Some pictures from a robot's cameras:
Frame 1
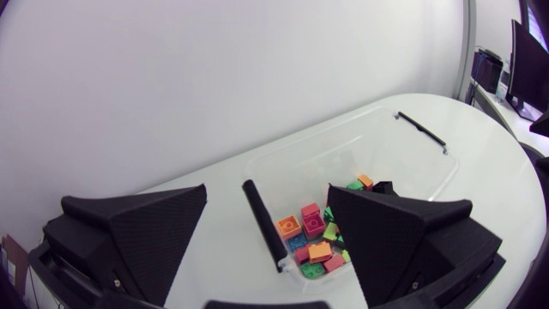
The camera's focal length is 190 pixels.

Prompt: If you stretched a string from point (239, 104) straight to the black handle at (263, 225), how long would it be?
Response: approx 36.1 cm

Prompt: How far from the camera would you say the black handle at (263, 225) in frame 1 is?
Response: Its depth is about 17.9 cm.

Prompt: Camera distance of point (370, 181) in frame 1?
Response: 35.7 cm or so.

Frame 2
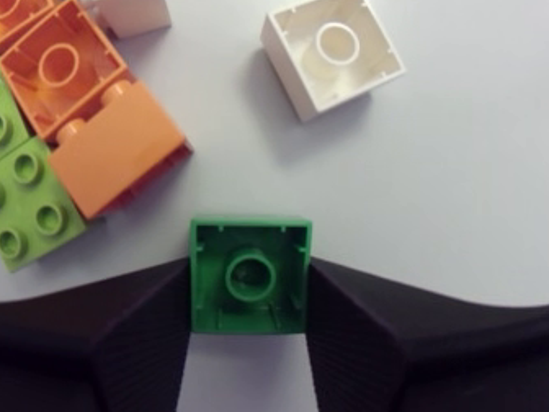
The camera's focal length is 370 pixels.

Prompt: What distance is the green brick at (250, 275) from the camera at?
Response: 10.3 cm.

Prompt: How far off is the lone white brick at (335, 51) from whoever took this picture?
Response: The depth is 10.1 cm.

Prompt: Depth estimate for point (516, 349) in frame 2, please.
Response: 4.0 cm from the camera.

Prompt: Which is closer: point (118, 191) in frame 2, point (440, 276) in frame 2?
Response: It's point (118, 191) in frame 2.

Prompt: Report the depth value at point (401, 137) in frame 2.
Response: The camera is 12.4 cm from point (401, 137) in frame 2.

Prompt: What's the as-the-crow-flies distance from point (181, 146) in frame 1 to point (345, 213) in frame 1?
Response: My estimate is 48.4 cm.

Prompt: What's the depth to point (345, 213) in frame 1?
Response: Around 8.3 cm.

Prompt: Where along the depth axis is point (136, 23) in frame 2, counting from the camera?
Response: Depth: 9.9 cm.

